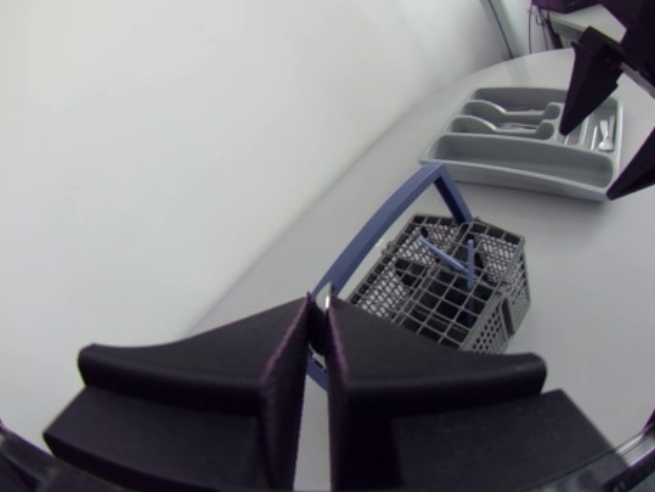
Guess how far the spot at (x=267, y=244) is from the lens. A rough figure will do.
The depth is 78 centimetres.
Guess how far the spot at (x=306, y=168) is from the lens. A rough figure will do.
The depth is 77 centimetres.
Guess how far the spot at (x=510, y=365) is from the lens. A rough figure will do.
The depth is 4 centimetres.
Guess how far the spot at (x=541, y=128) is from the lens. A rough figure will do.
The depth is 46 centimetres.
